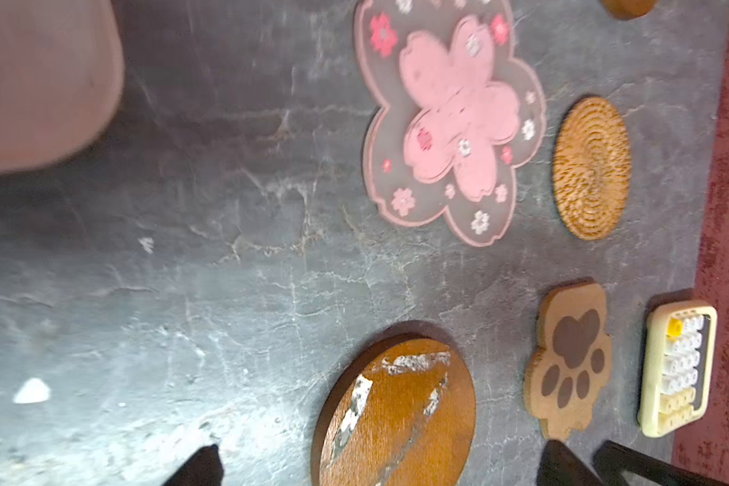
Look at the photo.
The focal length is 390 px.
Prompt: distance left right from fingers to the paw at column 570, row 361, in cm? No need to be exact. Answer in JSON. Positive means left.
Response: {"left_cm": -16}

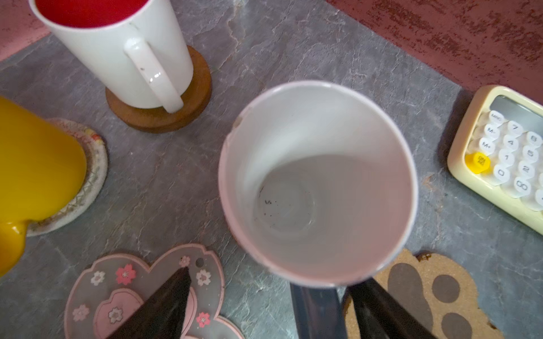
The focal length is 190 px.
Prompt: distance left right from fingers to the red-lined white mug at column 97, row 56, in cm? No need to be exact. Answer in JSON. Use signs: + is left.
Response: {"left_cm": 12}

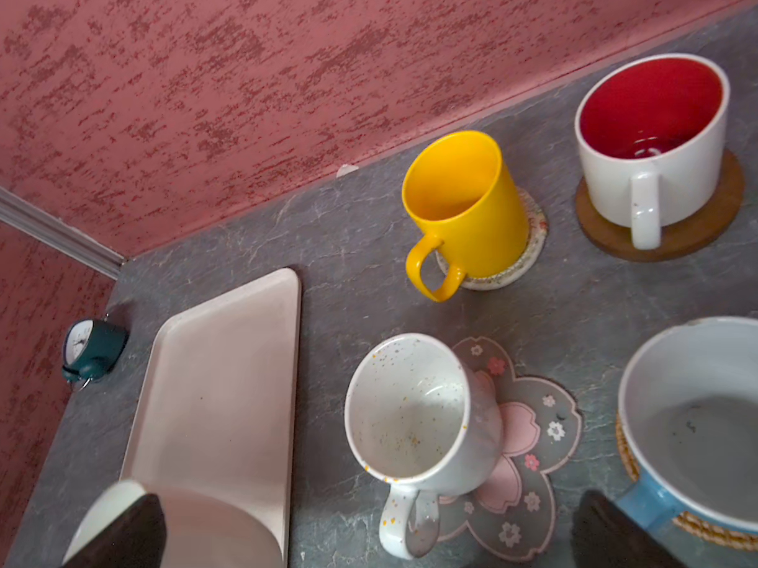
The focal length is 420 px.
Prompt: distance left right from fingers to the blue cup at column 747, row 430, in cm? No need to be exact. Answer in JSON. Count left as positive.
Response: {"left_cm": -23}

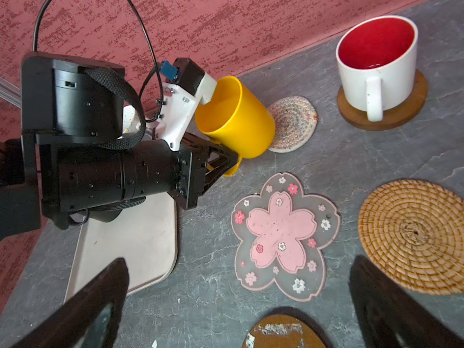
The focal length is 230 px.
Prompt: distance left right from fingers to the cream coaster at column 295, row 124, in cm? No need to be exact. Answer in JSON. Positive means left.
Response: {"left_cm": -10}

